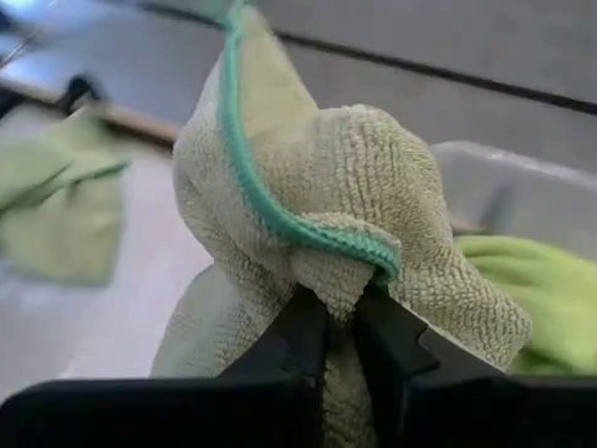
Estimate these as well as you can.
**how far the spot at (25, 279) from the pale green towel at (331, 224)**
About 0.516 m.

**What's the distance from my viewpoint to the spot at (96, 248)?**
Somewhere near 0.486 m.

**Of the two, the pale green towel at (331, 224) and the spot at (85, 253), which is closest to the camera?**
It looks like the pale green towel at (331, 224) is nearer.

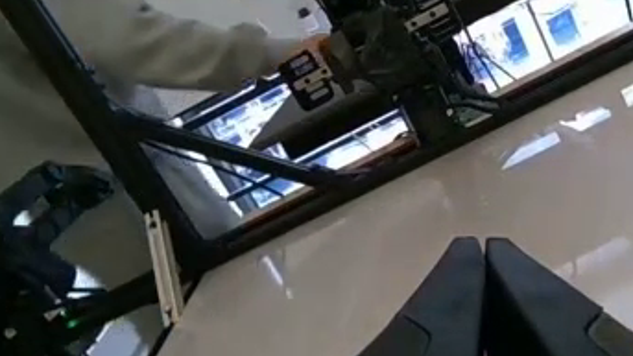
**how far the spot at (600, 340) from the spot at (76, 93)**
About 0.737 m.

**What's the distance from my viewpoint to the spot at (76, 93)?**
Somewhere near 0.728 m.

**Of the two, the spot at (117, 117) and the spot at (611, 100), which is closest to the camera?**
It looks like the spot at (611, 100) is nearer.

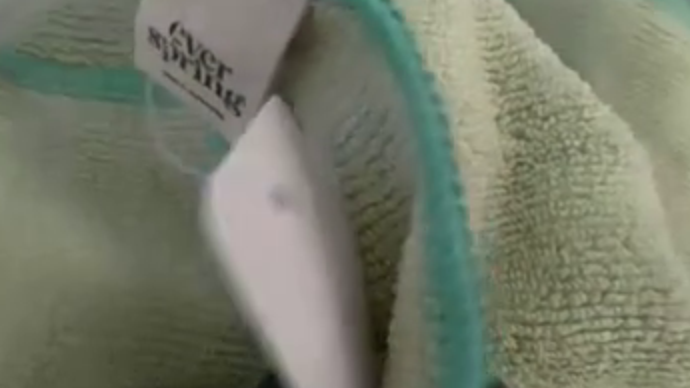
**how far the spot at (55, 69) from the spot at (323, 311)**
About 0.181 m.

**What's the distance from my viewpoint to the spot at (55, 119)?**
Somewhere near 0.219 m.

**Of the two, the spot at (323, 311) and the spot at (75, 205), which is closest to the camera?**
It looks like the spot at (323, 311) is nearer.

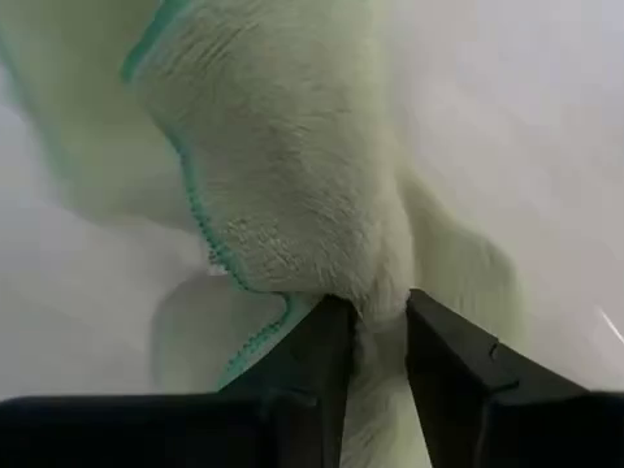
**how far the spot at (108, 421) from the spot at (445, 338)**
About 0.057 m.

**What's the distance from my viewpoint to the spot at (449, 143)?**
Somewhere near 0.255 m.

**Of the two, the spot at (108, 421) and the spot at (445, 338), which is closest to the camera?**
It looks like the spot at (108, 421) is nearer.

